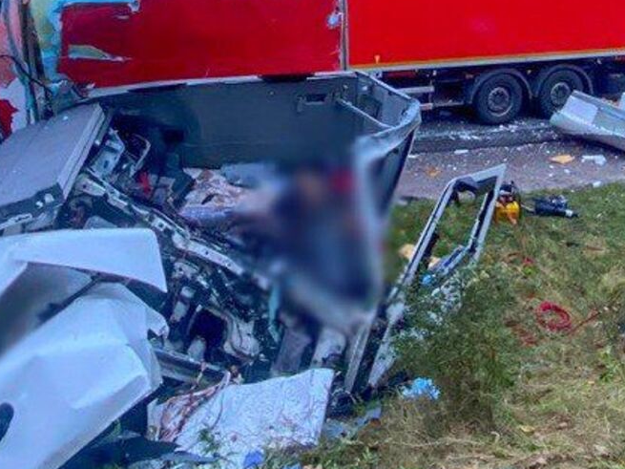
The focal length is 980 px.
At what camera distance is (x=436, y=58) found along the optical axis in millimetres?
1253

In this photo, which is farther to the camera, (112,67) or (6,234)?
(112,67)

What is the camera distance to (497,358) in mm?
4325

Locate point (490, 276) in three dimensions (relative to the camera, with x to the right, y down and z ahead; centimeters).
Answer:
(86, 19, 476)

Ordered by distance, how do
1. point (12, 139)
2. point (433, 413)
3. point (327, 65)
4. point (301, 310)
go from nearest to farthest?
point (301, 310), point (327, 65), point (12, 139), point (433, 413)

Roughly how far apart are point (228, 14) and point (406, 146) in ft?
7.49

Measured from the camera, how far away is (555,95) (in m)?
11.1

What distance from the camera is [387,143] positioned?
4.32ft

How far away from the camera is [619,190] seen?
8.55 meters

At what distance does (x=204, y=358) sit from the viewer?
4.08 m

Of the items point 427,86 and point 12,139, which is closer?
point 12,139

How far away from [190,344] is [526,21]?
3290 millimetres

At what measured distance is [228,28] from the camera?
4284mm

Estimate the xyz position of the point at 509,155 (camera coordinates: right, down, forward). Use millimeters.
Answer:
(2014, -826, 10005)

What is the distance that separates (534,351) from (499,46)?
4441mm

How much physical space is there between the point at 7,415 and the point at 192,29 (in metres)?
3.13

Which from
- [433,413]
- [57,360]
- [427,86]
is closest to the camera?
[57,360]

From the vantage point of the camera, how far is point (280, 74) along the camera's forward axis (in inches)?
123

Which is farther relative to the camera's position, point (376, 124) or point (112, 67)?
point (112, 67)

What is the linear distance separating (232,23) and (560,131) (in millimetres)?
7101

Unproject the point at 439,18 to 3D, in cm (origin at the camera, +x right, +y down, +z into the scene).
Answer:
(11, -19, 83)

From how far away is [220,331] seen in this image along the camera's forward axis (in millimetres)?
4034

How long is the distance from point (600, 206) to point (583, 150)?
86.3 inches
